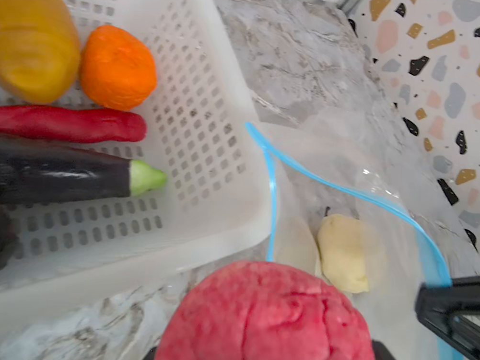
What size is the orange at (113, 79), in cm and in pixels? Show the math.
Physical size ≈ 6.0 cm
Opposite edges: (102, 106), (133, 37)
Size in pixels = √((133 − 102)² + (106 − 37)²) = 76 px
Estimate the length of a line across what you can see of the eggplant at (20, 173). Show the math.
Physical size ≈ 4.0 cm
Opposite edges: (15, 203), (27, 139)
Size in pixels = √((27 − 15)² + (203 − 139)²) = 65 px
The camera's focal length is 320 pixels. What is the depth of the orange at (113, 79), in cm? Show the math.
Depth = focal length × physical size ÷ size in pixels = 320 × 6.0 ÷ 76 = 25.3 cm
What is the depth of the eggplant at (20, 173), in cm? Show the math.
Depth = focal length × physical size ÷ size in pixels = 320 × 4.0 ÷ 65 = 19.7 cm
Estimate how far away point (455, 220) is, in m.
0.58
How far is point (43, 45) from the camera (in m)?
0.22
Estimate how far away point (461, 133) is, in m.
0.63
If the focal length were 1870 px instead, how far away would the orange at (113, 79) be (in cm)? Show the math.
Depth = focal length × physical size ÷ size in pixels = 1870 × 6.0 ÷ 76 = 147.6 cm
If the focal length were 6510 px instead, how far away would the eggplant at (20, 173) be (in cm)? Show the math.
Depth = focal length × physical size ÷ size in pixels = 6510 × 4.0 ÷ 65 = 400.6 cm
